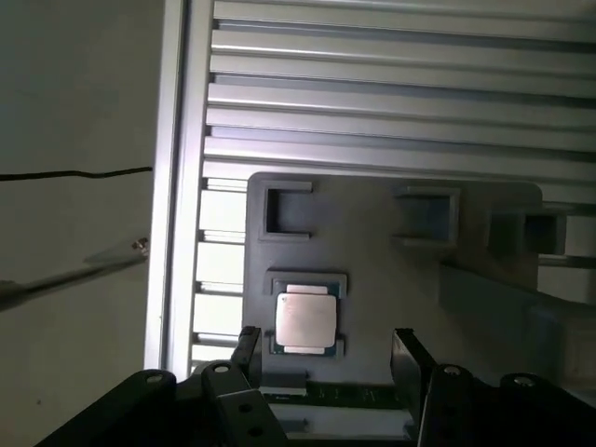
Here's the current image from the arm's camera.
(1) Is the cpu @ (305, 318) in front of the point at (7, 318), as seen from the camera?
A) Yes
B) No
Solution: A)
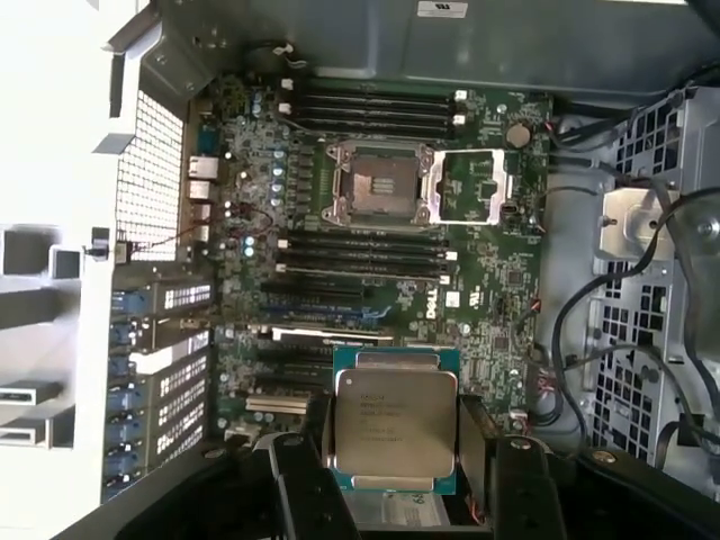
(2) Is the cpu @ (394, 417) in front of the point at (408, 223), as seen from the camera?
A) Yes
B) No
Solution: A)
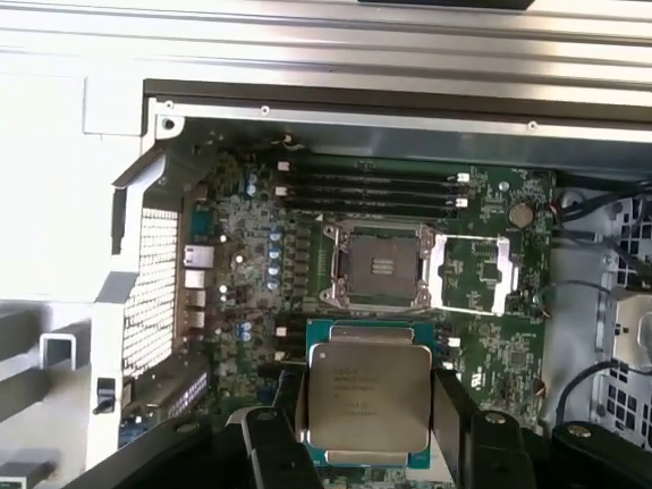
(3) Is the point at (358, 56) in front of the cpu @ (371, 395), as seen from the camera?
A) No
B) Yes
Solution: A)
